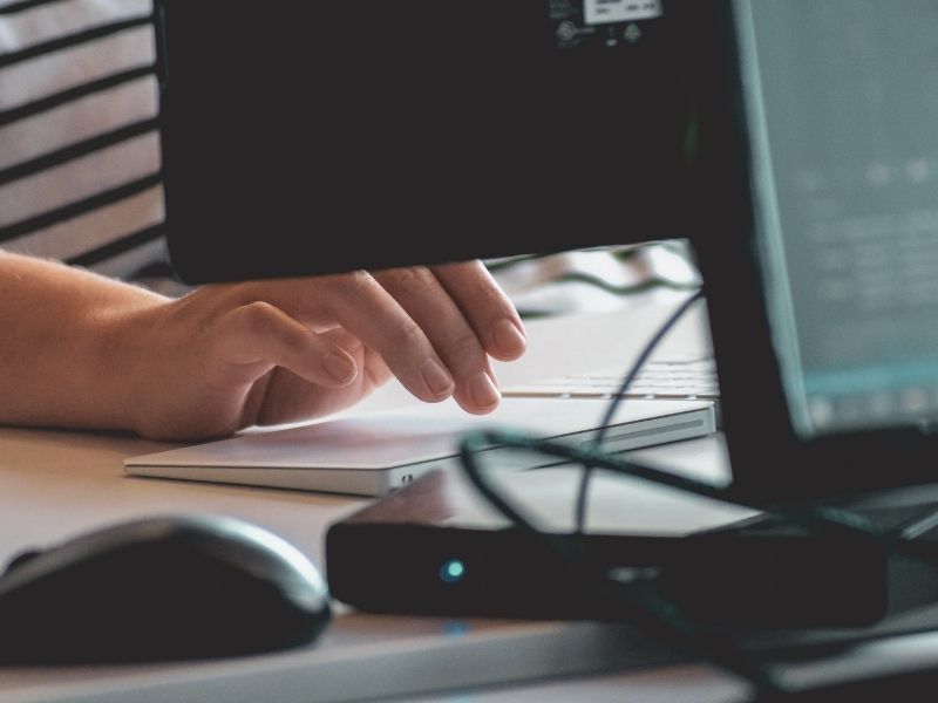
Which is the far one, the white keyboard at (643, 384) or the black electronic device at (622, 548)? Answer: The white keyboard.
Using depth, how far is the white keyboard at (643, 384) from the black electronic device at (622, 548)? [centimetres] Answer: About 24.3 centimetres.
